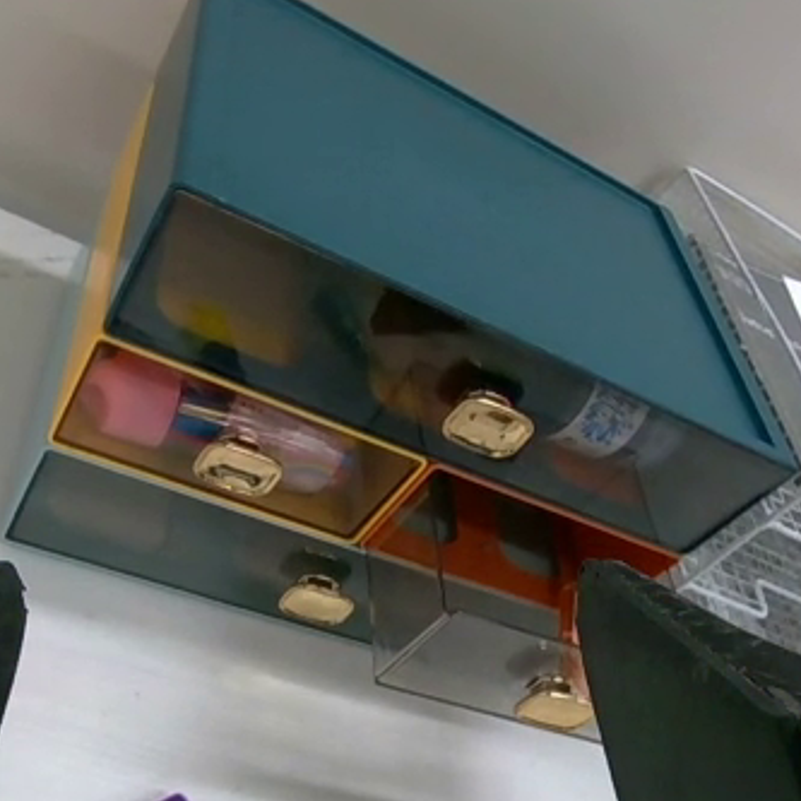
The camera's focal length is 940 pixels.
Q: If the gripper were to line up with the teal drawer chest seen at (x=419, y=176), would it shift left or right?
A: right
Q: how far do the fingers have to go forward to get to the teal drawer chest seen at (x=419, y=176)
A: 31.2 centimetres
